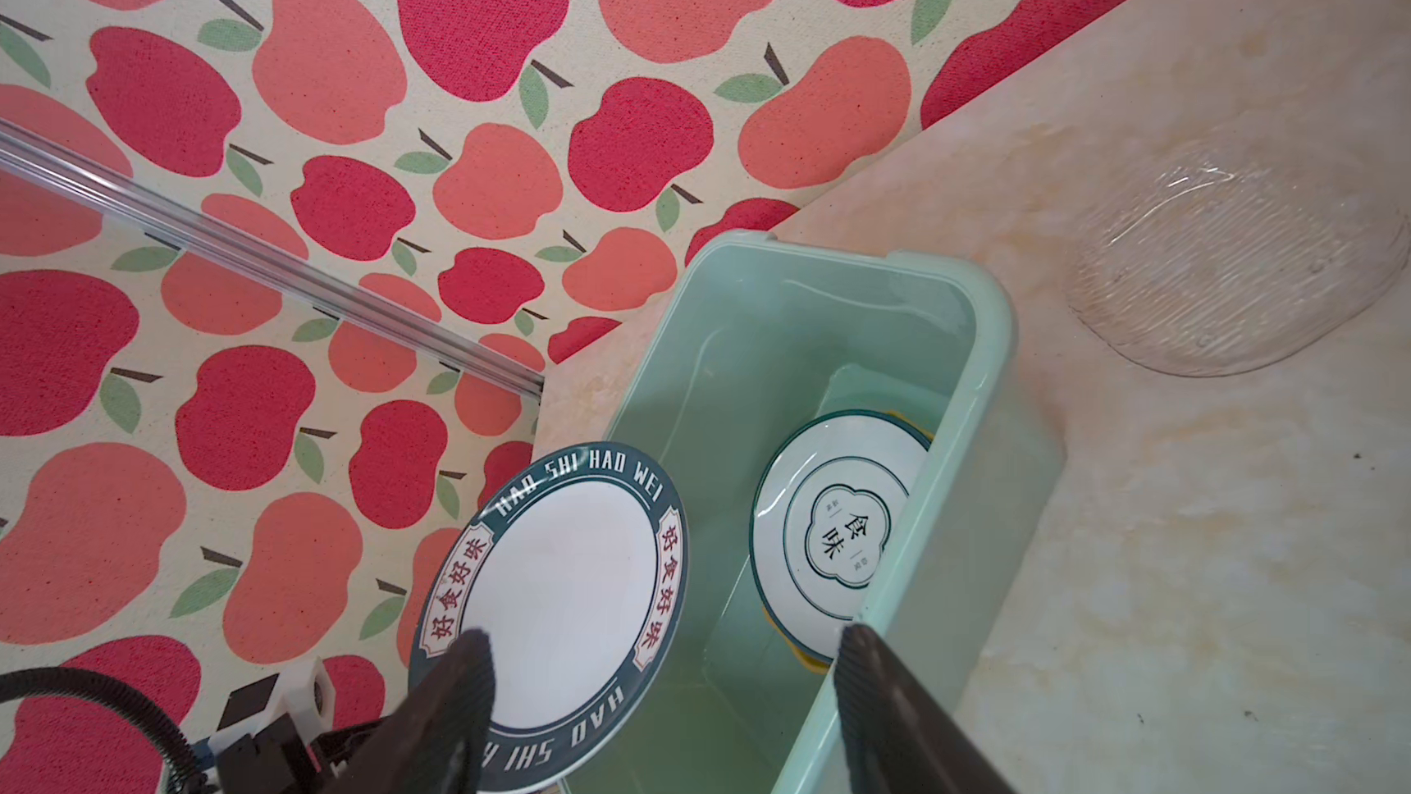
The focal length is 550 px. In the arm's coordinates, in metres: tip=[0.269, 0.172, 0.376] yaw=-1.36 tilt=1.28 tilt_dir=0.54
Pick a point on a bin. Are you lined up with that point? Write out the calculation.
Bin: pixel (798, 332)
Spot straight below the gripper: (1155, 749)
Offset right in the picture: about -0.112 m
Offset up in the picture: about 0.288 m
Picture right, in the arm's axes = (cos(yaw), sin(yaw)) = (cos(-1.36), sin(-1.36)) = (0.209, -0.978)
Picture up, in the arm's axes = (-sin(yaw), cos(yaw)) = (0.978, 0.209)
Move = offset right * picture right + offset up * picture up = -0.112 * (0.209, -0.978) + 0.288 * (0.978, 0.209) = (0.258, 0.170) m
Goal = tip + move = (0.269, 0.172) + (0.258, 0.170) = (0.527, 0.342) m
Distance to move = sqrt(0.258^2 + 0.170^2) = 0.309 m
Lined up (within 0.02 m)? 0.309 >= 0.02, so no
